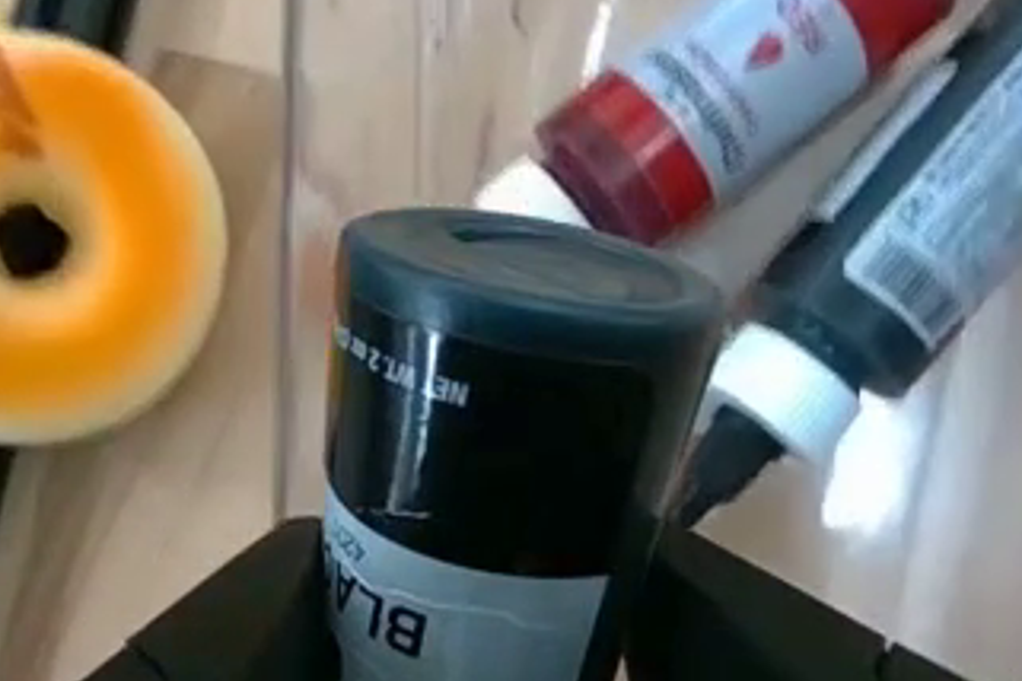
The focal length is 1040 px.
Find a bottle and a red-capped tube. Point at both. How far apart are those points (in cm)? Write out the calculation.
Bottle: pixel (1007, 122), depth ~ 17.4 cm
Red-capped tube: pixel (663, 141), depth ~ 18.0 cm
Difference across the image ~ 5.7 cm
Depth difference = 18.0 - 17.4 = 0.6 cm
Distance = sqrt(difference across the image**2 + depth difference**2) = sqrt(5.7**2 + 0.6**2) = 5.7 cm
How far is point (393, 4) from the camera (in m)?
0.233
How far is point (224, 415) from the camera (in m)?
0.230
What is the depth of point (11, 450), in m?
0.234
